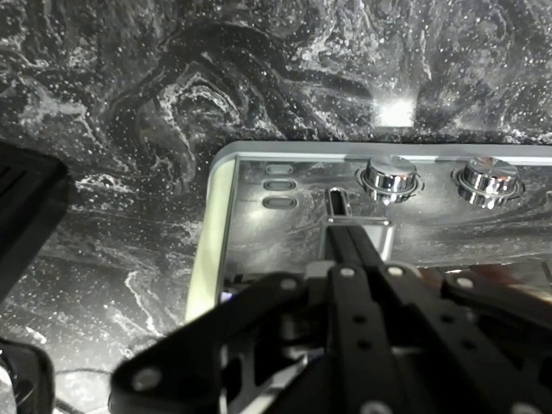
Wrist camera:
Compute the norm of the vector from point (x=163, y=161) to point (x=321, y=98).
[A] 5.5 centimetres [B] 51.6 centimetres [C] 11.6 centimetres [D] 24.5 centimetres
[C]
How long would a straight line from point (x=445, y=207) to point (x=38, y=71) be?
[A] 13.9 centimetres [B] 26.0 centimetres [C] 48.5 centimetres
[B]
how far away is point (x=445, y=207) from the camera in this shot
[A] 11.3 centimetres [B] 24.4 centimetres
[B]
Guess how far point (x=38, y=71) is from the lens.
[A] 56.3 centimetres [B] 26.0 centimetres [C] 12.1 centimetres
[B]
